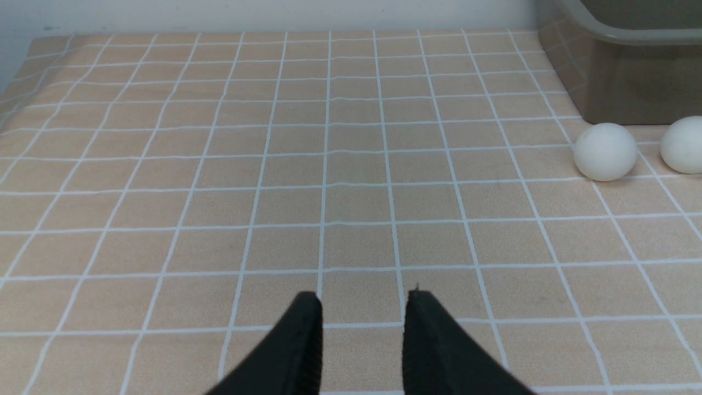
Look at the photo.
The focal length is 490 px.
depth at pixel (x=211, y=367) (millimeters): 256
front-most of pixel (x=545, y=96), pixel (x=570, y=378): pixel (x=570, y=378)
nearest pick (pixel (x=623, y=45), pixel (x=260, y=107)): pixel (x=623, y=45)
